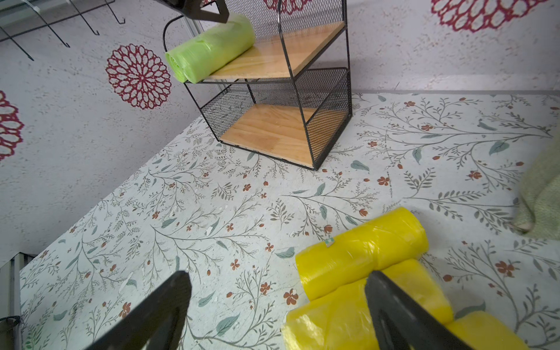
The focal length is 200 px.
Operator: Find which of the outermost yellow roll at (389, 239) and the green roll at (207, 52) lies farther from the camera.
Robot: The green roll.
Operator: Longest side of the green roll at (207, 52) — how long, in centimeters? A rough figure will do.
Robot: Approximately 18 cm.
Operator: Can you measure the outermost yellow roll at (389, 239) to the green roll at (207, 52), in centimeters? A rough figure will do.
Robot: That's roughly 37 cm.
